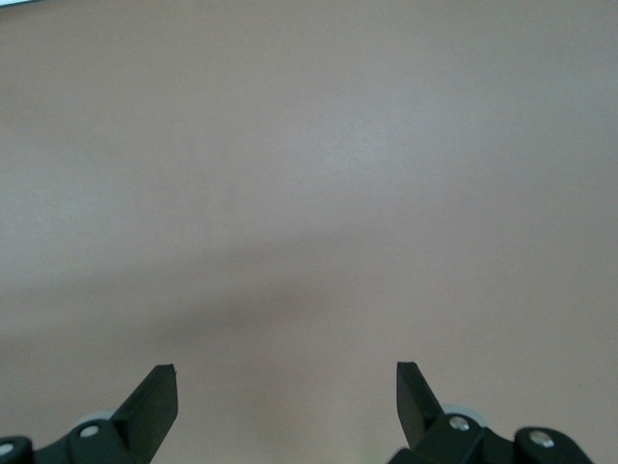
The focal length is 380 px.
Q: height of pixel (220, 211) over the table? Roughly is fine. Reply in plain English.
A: It's 0 mm up.
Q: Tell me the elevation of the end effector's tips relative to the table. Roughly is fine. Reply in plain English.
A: The drop is 467 mm.
